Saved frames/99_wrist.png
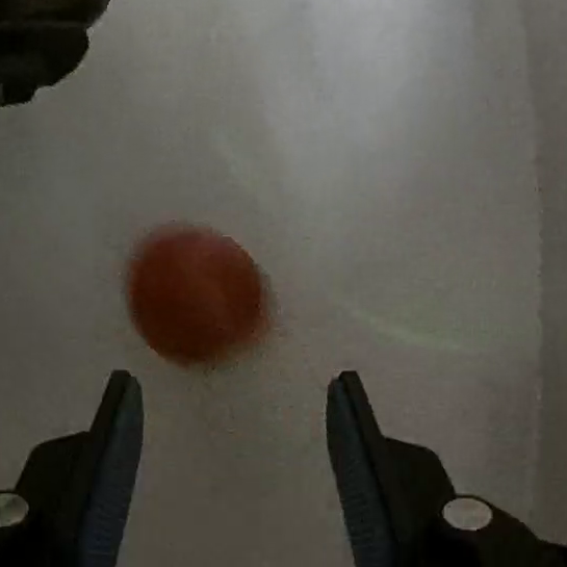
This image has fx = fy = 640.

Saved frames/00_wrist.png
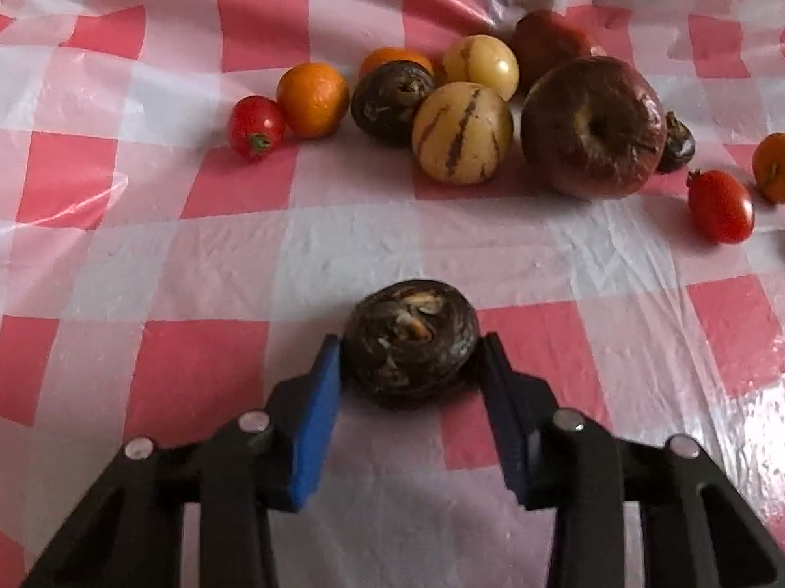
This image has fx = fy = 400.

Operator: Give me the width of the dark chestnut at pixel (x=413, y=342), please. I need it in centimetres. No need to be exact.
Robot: 4 cm
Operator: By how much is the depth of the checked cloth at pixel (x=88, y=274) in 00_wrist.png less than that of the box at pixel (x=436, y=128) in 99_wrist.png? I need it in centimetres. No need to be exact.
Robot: 7 cm
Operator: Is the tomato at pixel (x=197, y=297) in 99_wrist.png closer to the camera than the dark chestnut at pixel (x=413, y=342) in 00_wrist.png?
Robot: no
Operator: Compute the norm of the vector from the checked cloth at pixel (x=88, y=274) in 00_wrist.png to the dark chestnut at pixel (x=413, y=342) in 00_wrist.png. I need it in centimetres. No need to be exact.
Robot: 16 cm
